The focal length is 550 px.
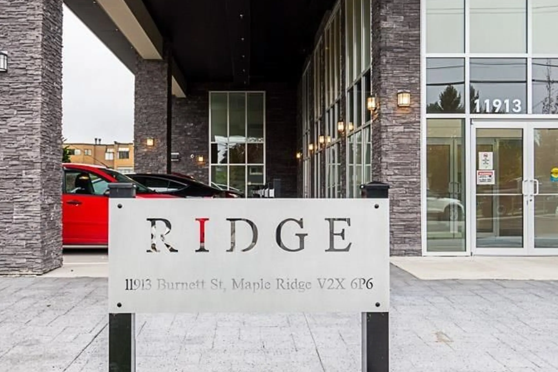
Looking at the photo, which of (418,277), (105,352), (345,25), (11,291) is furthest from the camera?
(345,25)

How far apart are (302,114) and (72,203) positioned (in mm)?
13246

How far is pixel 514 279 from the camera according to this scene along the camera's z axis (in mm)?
7201

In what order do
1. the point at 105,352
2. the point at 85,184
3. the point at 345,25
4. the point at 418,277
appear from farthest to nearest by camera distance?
1. the point at 345,25
2. the point at 85,184
3. the point at 418,277
4. the point at 105,352

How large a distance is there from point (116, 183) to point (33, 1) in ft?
18.8

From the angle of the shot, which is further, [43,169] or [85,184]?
[85,184]

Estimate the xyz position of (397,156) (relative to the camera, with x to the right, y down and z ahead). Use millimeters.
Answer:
(1910, -485, 9149)

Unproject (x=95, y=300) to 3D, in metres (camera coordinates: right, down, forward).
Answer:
(-1.90, 1.18, 5.59)

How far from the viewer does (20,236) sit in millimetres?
6911

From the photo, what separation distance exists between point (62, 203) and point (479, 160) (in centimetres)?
675

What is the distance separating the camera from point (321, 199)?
2.37 meters

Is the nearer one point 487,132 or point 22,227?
point 22,227

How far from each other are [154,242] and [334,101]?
12182 mm

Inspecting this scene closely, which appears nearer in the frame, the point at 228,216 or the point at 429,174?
the point at 228,216

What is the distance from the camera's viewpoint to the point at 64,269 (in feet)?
24.6

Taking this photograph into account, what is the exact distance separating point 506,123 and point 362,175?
9.66 ft

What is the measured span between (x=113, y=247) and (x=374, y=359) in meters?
1.24

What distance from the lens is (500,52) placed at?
936 cm

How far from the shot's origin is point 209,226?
2.43 metres

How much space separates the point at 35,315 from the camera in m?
4.93

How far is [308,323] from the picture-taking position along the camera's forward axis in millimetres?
4937

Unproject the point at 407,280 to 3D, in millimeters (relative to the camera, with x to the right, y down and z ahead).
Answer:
(1580, 1184, 7039)

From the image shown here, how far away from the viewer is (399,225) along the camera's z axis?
30.1 ft
